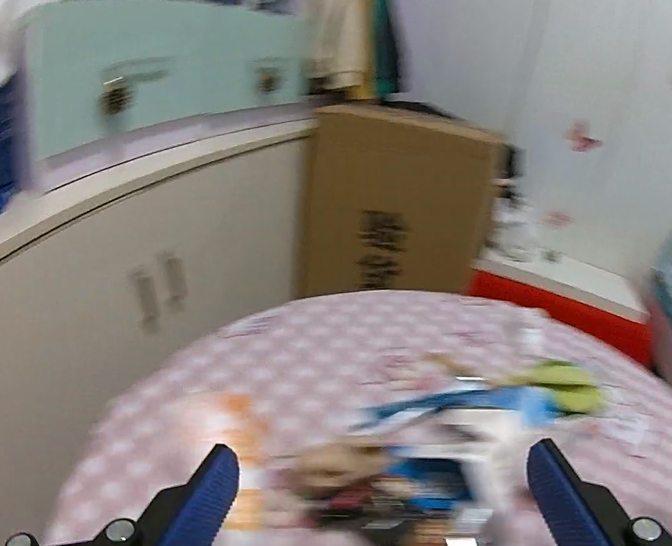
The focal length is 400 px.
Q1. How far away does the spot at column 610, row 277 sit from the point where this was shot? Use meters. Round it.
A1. 1.32 meters, roughly.

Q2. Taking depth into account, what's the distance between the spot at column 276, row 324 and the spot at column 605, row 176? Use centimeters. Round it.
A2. About 147 centimeters.

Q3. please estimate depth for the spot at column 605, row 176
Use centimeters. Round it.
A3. Somewhere near 125 centimeters.

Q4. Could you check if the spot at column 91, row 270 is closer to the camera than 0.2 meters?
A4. no

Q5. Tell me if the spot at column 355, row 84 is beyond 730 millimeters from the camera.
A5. yes

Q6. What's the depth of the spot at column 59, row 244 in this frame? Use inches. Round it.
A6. Its depth is about 17 inches.

